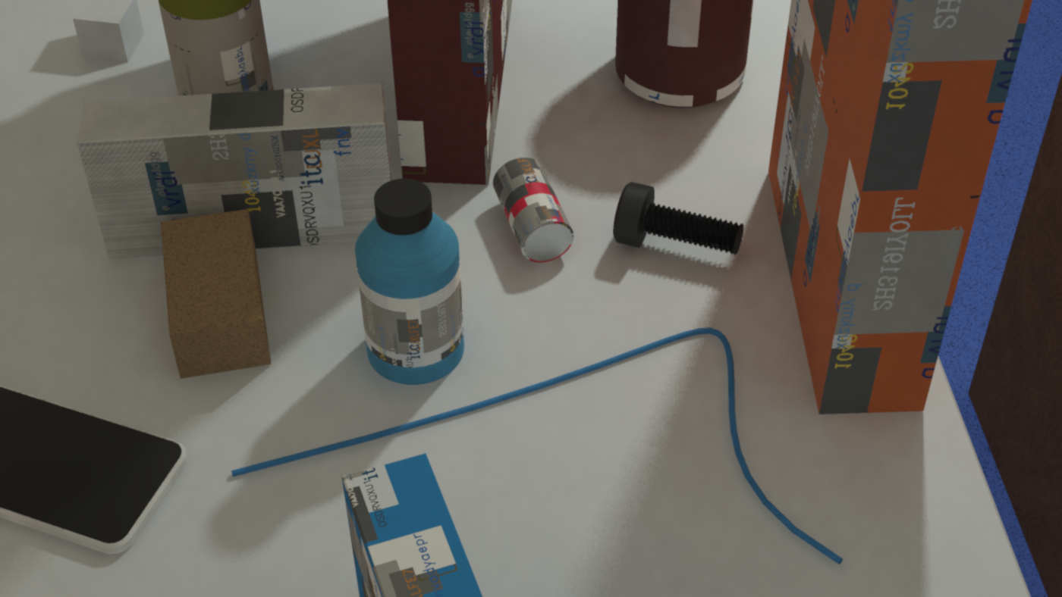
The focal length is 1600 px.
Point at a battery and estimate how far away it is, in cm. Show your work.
Position in the image: (532, 210)
Edges: (511, 160), (555, 258)
Size in pixels = √((555 − 511)² + (258 − 160)²) = 107 px
Real size ≈ 6.8 cm
Distance from the camera = focal length × real size / size in pixels = 1600 × 6.8 / 107 = 101.7 cm
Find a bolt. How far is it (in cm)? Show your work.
Position in the image: (669, 223)
Edges: (616, 209), (740, 240)
Size in pixels = √((740 − 616)² + (240 − 209)²) = 128 px
Real size ≈ 7.6 cm
Distance from the camera = focal length × real size / size in pixels = 1600 × 7.6 / 128 = 95.0 cm
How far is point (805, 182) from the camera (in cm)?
89.9
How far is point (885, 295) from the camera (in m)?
0.82
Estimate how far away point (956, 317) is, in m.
1.76
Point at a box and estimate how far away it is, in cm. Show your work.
Position in the image: (237, 164)
Edges: (87, 180), (389, 160)
Size in pixels = √((389 − 87)² + (180 − 160)²) = 303 px
Real size ≈ 17.5 cm
Distance from the camera = focal length × real size / size in pixels = 1600 × 17.5 / 303 = 92.4 cm
